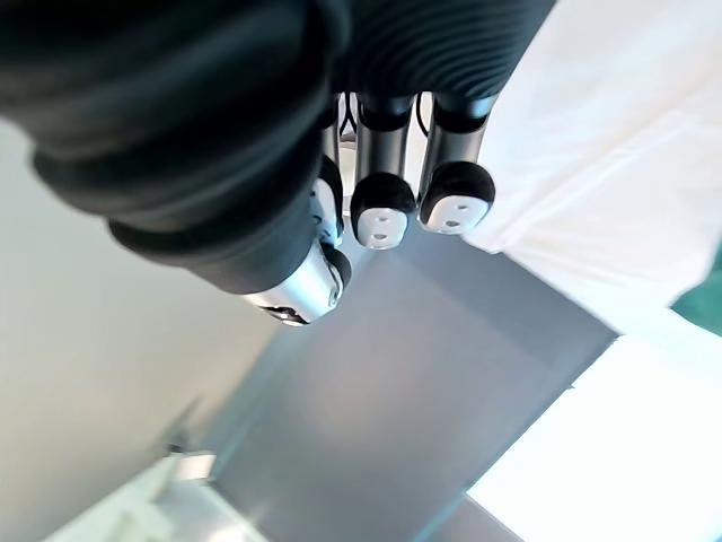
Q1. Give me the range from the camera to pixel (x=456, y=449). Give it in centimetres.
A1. About 154.6 centimetres.

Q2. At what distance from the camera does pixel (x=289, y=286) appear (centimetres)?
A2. About 10.3 centimetres.

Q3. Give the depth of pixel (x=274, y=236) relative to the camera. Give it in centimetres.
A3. About 7.7 centimetres.

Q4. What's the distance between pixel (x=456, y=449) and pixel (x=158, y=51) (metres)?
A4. About 1.765 metres.

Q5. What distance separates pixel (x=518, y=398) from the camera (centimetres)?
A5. About 151.6 centimetres.

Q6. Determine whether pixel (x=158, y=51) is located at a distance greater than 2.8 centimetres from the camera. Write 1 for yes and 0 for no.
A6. 1

